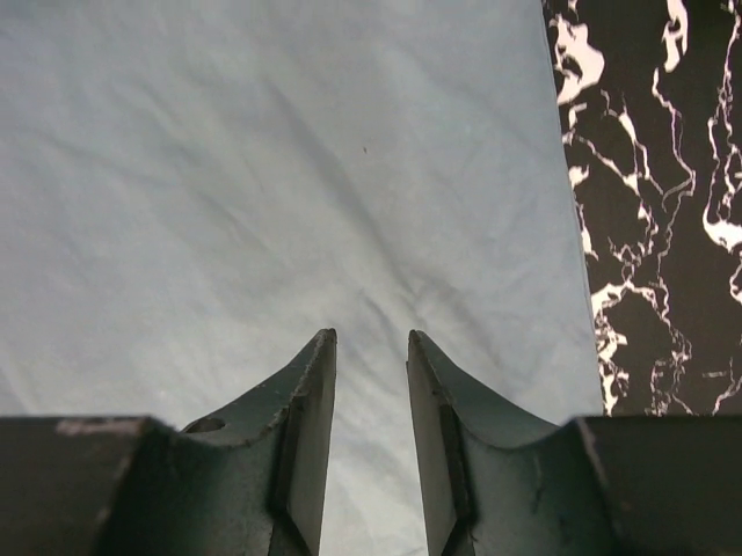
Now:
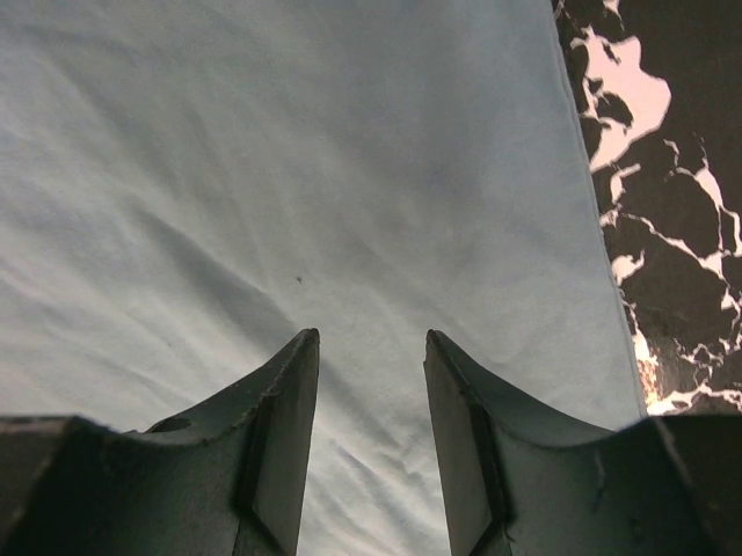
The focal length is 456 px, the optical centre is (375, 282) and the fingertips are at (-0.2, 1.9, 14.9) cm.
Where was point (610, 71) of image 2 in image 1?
[570, 43]
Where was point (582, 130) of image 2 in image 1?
[553, 76]
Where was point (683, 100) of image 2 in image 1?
[612, 66]
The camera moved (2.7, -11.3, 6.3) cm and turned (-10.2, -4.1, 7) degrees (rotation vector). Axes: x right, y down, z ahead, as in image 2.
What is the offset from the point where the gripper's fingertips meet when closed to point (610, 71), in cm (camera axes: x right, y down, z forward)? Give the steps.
Same point in image 1: (570, 43)
Lens distortion: small
Corrected for the turn = (570, 43) rotated by (10.2, 4.1, -7) degrees = (597, -113)
Disparity in y = -113 − 71 = -184 px
Pixels from centre = -113 − 282 = -395 px
Depth = (focal length × move down − pixels from centre × move ahead) / disparity = (456 × (-11.3) − (-395) × 6.3) / (-184) = (-5152.8 − (-2488.5)) / (-184) = -2664.3 / (-184) = 14.5 cm
Right of the camera ≈ 7.6 cm
Down from the camera ≈ -6.8 cm
From the fingertips = (right, down, depth) − fingertips = (7.6, -6.8, 14.5) − (-0.2, 1.9, 14.9) = (7.8, -8.7, -0.4) cm
Would the fingertips close on that exact spot? no
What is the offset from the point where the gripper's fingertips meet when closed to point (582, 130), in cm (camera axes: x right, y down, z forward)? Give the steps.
Same point in image 1: (553, 76)
Lens distortion: small
Corrected for the turn = (553, 76) rotated by (10.2, 4.1, -7) degrees = (578, -67)
Disparity in y = -67 − 130 = -197 px
Pixels from centre = -67 − 282 = -349 px
Depth = (focal length × move down − pixels from centre × move ahead) / disparity = (456 × (-11.3) − (-349) × 6.3) / (-197) = (-5152.8 − (-2198.7)) / (-197) = -2954.1 / (-197) = 15.0 cm
Right of the camera = (x − centre x) × depth / focal length = (582 − 375) × 15.0 / 456 = 6.8 cm
Down from the camera = (y − centre y) × depth / focal length = (130 − 282) × 15.0 / 456 = -5.0 cm
From the fingertips = (right, down, depth) − fingertips = (6.8, -5.0, 15.0) − (-0.2, 1.9, 14.9) = (7.0, -6.9, 0.1) cm
Would the fingertips close on that exact spot? no
